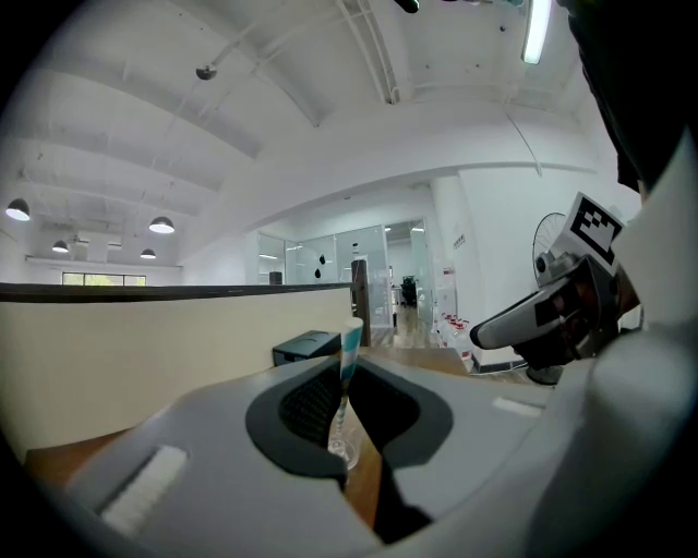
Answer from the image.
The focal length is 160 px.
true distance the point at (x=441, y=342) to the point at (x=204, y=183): 16.9 feet
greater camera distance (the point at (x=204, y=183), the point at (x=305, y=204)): The point at (x=204, y=183)
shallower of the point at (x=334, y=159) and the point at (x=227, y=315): The point at (x=227, y=315)
